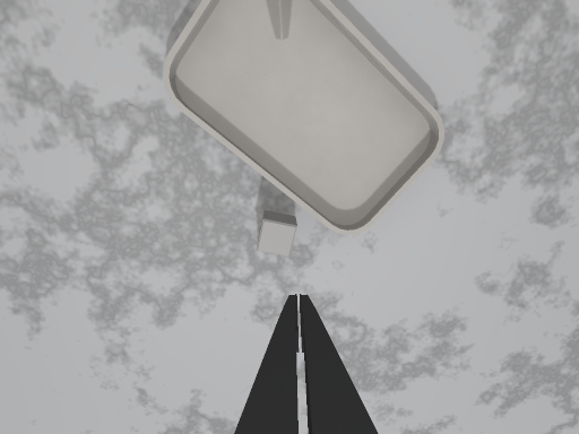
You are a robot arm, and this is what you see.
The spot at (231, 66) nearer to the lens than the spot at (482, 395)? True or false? True
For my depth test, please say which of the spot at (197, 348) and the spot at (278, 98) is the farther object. spot at (197, 348)
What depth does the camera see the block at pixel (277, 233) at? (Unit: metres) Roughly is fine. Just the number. 0.20
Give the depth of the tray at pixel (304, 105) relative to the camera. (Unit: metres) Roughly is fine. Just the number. 0.19
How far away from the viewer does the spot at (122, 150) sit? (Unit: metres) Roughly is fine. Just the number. 0.20
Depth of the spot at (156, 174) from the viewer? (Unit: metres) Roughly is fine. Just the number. 0.21
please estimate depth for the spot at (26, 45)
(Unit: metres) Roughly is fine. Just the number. 0.18
